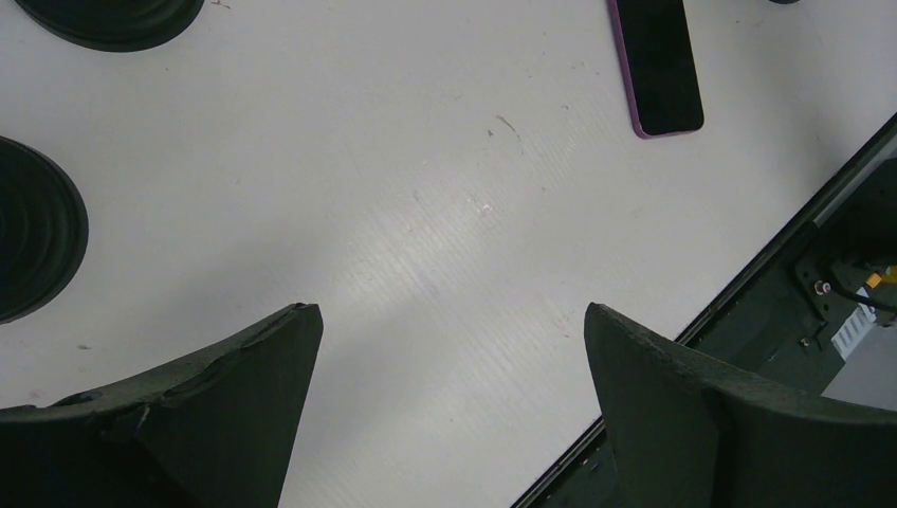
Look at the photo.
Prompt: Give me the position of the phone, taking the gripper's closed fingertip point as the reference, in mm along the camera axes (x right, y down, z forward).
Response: (170, -225, 245)

